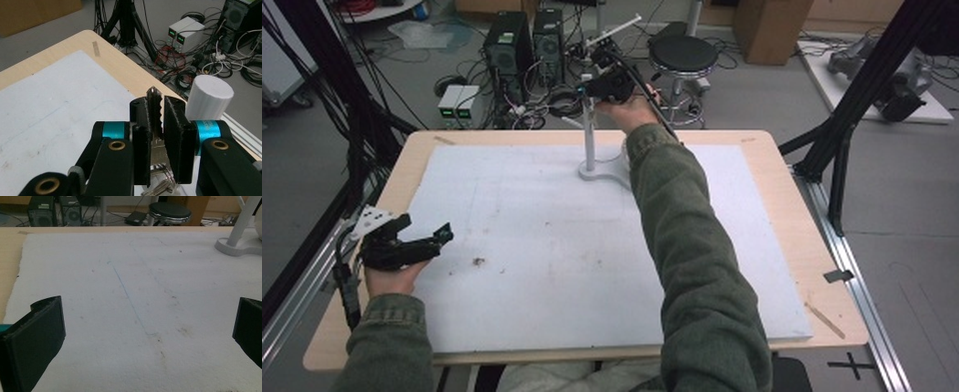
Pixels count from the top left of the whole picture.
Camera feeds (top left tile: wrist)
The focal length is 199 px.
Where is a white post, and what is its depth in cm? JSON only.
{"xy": [208, 98], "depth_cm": 9.4}
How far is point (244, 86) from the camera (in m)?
1.278
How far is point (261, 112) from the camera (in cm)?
116.2
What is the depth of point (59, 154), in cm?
35.1
